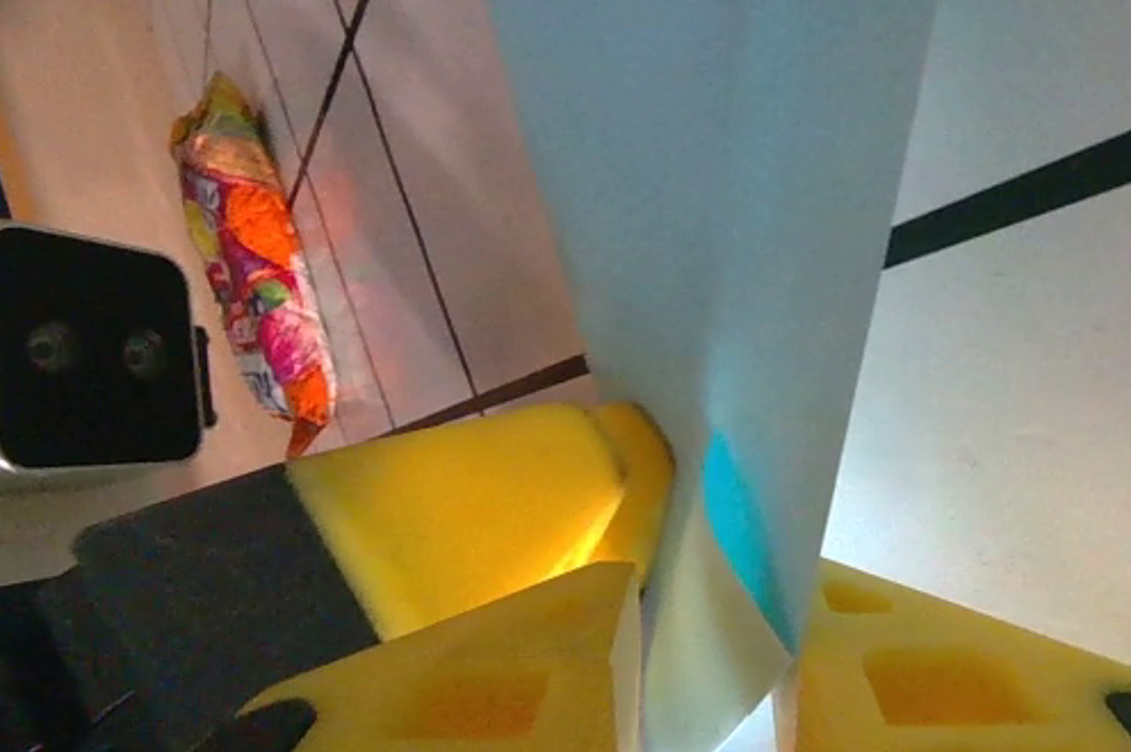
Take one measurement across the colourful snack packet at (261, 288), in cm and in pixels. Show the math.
Actual size ≈ 13.6 cm
Endpoints: (200, 103), (311, 439)
Size in the image = √((311 − 200)² + (439 − 103)²) = 354 px
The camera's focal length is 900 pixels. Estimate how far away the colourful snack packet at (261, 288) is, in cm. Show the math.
Depth = focal length × actual size ÷ size in the image = 900 × 13.6 ÷ 354 = 34.6 cm
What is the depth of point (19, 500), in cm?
15.3
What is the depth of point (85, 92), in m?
0.627
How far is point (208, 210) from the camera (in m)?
0.356
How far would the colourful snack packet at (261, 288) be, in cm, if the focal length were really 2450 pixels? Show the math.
Depth = focal length × actual size ÷ size in the image = 2450 × 13.6 ÷ 354 = 94.1 cm
